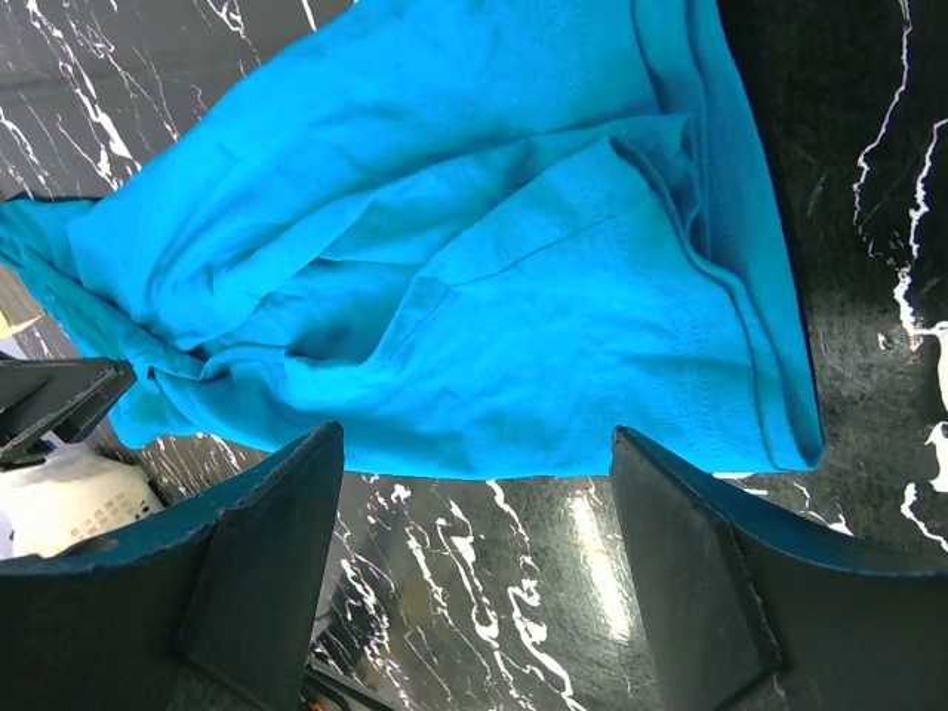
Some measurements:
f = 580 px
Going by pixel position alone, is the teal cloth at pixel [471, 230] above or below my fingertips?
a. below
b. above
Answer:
b.
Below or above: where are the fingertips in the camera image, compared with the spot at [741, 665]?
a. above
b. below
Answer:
a.
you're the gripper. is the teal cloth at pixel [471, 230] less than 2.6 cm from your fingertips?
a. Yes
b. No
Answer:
b.
